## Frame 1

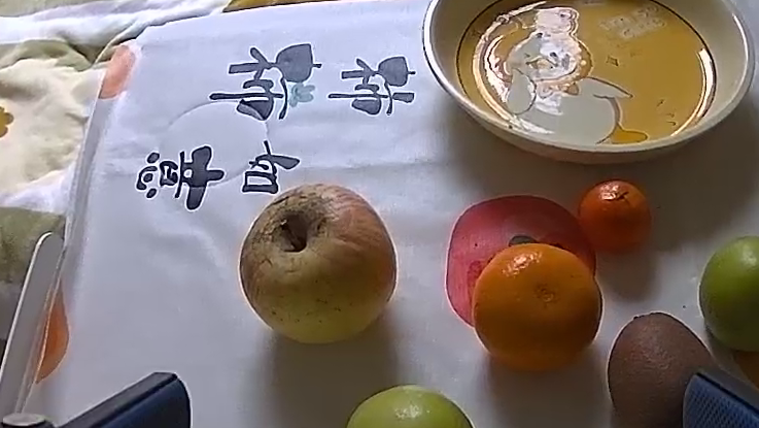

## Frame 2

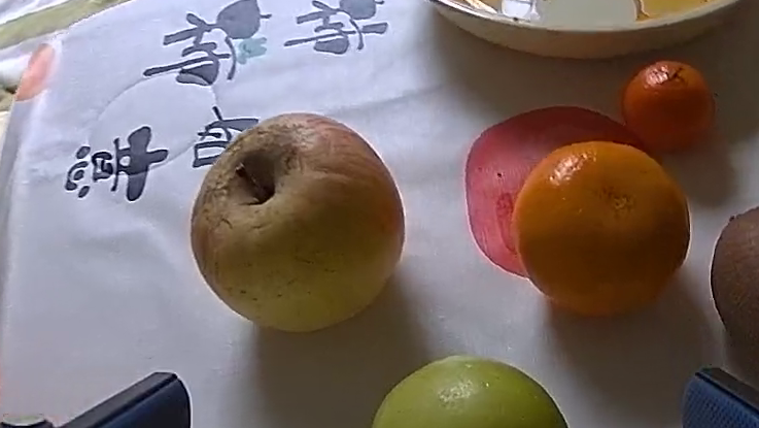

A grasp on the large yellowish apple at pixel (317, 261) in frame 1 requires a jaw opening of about 7 cm.
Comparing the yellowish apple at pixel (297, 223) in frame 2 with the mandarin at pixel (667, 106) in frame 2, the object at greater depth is the mandarin.
